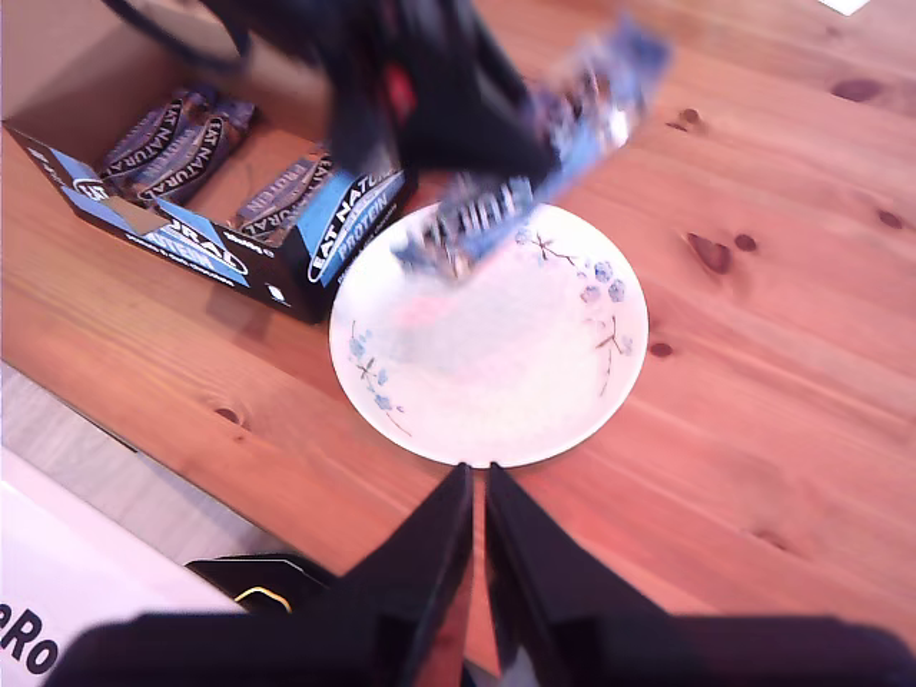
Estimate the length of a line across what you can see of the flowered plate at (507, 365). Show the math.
Real size ≈ 19.0 cm
Edge pixels: (331, 339), (646, 335)
Size in pixels = √((646 − 331)² + (339 − 335)²) = 315 px
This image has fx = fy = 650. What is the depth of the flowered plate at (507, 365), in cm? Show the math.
Distance from the camera = focal length × real size / size in pixels = 650 × 19.0 / 315 = 39.2 cm
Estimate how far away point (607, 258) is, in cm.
41.7
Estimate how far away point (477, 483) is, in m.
0.119
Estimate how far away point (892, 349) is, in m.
0.412
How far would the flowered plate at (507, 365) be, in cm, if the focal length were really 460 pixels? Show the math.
Distance from the camera = focal length × real size / size in pixels = 460 × 19.0 / 315 = 27.7 cm
